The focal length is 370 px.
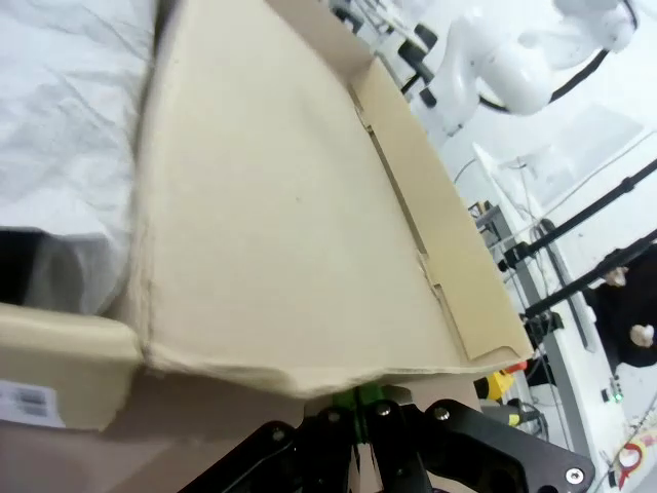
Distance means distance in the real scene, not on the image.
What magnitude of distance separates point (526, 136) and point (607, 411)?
1836 millimetres

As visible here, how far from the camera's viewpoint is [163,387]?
6.69 inches

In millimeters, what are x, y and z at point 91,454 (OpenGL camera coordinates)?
(-109, -91, -127)

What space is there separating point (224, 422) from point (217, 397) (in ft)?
0.047

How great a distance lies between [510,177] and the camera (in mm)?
1122

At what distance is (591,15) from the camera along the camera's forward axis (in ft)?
1.710

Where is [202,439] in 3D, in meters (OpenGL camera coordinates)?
(-0.066, -0.096, -0.169)

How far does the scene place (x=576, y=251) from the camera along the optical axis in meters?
2.024

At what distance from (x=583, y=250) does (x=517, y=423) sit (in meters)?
1.882

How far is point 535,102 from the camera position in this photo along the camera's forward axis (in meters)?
0.592

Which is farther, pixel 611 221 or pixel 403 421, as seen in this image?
pixel 611 221

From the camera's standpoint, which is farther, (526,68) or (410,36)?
(410,36)

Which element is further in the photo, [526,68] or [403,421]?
[526,68]

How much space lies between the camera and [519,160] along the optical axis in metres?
1.121

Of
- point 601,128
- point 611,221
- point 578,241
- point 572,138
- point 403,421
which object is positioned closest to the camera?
point 403,421

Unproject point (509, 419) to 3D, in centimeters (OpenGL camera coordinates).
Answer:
(30.9, -28.7, -55.0)

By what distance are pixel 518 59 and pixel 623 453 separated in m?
1.165

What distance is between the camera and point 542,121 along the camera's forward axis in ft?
6.602

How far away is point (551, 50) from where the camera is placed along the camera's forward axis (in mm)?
577

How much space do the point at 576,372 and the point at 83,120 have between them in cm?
101.4

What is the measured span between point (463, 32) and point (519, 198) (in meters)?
0.642

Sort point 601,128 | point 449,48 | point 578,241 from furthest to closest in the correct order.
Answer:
point 578,241 > point 601,128 > point 449,48

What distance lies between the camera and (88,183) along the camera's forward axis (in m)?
0.085
